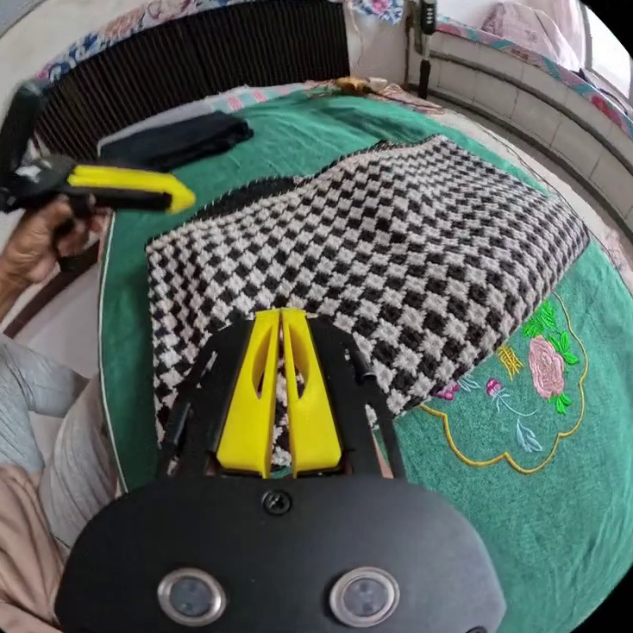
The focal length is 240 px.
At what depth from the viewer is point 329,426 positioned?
0.070 meters

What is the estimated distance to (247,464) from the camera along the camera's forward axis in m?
0.058

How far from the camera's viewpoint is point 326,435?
6.7 centimetres

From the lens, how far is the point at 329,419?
0.071 metres

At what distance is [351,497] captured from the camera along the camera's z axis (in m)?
0.046

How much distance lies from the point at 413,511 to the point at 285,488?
3.0 cm

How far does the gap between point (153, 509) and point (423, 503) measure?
2.45 inches

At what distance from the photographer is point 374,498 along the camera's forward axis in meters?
0.045

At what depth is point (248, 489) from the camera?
45 millimetres

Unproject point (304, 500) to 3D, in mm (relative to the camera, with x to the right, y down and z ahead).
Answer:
(-1, 40, 44)

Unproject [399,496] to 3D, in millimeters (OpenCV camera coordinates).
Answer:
(21, 41, 46)

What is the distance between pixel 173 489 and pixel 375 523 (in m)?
0.046

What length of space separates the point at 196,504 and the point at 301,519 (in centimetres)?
2.4

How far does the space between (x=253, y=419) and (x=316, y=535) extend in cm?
3.9

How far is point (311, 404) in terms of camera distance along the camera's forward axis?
7.5 centimetres

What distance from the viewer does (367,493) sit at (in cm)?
4.6

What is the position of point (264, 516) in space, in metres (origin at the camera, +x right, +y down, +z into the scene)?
(-0.010, 0.043, 0.040)
